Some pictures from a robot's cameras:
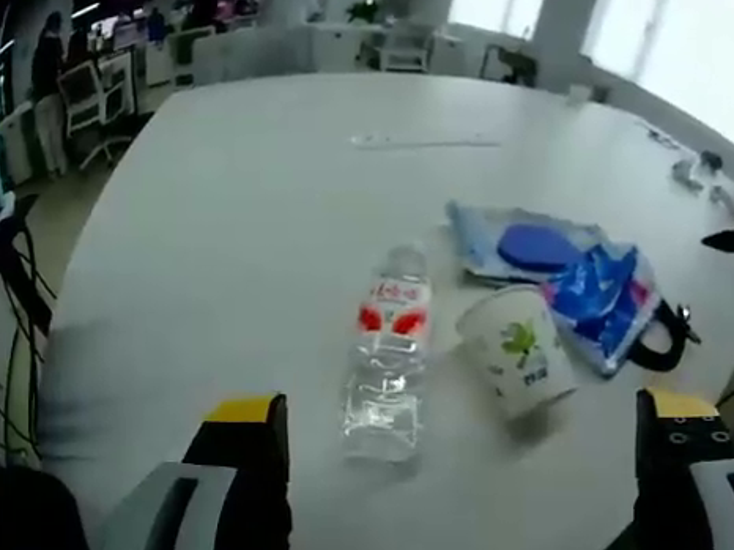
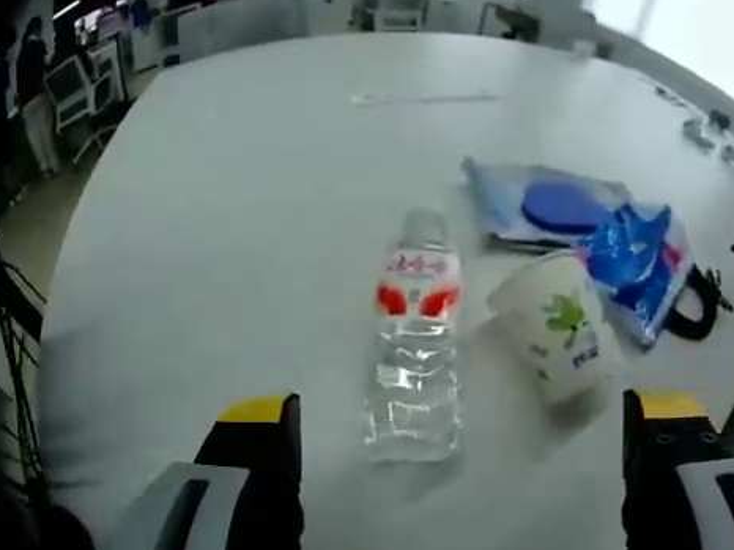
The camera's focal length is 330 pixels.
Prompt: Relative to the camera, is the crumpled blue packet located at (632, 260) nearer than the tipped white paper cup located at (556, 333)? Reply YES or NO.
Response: NO

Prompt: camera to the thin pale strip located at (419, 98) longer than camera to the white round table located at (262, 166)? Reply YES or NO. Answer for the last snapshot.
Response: YES

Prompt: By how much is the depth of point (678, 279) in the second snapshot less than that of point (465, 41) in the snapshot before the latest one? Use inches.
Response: 106.2

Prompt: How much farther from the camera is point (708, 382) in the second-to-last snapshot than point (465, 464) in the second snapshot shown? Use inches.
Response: 1.5

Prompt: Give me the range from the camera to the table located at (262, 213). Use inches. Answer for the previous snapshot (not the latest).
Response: 14.8

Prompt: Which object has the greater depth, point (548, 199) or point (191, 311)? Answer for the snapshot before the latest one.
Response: point (548, 199)

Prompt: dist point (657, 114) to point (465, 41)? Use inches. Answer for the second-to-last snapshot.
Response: 88.4

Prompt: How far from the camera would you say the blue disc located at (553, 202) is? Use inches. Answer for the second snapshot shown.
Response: 11.6

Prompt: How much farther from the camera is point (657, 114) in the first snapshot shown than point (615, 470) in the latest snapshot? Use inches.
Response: 54.0

